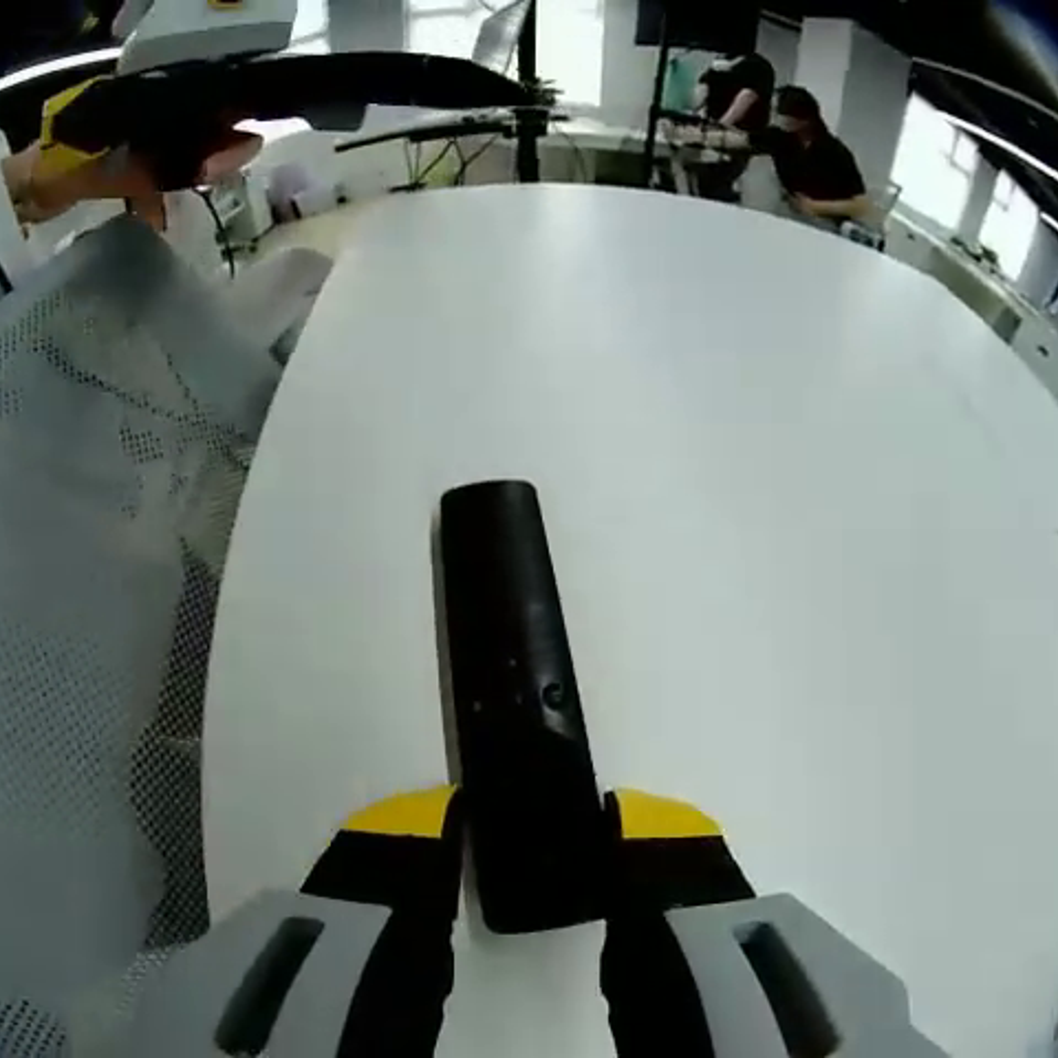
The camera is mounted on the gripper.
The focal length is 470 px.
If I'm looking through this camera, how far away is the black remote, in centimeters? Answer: 11.6 centimeters.
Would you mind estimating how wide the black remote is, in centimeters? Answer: 3.5 centimeters.
